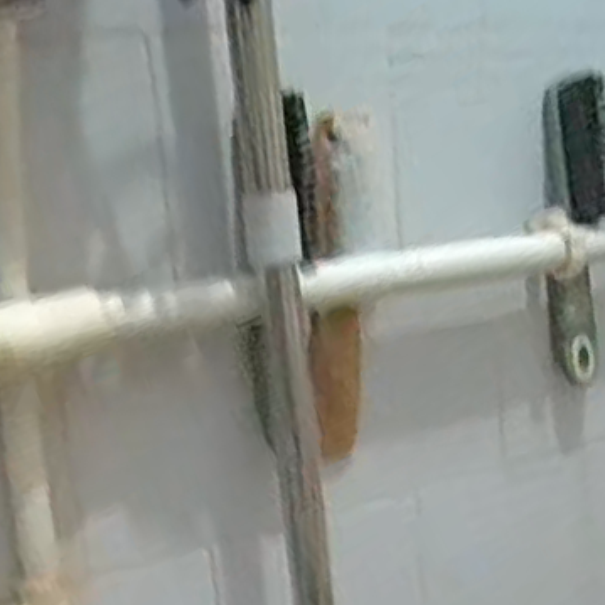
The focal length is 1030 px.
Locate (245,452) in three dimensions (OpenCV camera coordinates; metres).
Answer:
(-0.035, 0.093, 0.635)

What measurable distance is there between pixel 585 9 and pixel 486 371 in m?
0.352

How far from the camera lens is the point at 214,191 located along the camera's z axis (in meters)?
0.614

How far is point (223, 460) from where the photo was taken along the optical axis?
0.633m

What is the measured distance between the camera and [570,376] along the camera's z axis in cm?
74.1

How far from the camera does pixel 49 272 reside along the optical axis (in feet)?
1.848

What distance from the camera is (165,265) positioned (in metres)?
0.600

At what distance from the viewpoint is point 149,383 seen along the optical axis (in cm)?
61.2

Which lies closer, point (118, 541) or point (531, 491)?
point (118, 541)

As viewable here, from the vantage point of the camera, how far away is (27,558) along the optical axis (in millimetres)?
571

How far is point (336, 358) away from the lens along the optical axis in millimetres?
659

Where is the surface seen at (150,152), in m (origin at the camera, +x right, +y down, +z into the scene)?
(-0.083, -0.081, 0.597)

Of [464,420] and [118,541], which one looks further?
[464,420]

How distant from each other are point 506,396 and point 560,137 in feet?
0.601

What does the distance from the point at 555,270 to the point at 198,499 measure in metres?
0.284

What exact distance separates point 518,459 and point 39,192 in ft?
1.258

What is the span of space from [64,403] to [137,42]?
0.658 ft

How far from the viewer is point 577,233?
68.3 cm

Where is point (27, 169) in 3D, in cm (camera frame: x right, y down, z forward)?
(-13.9, -6.6, 55.8)

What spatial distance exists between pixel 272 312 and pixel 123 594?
20.2cm
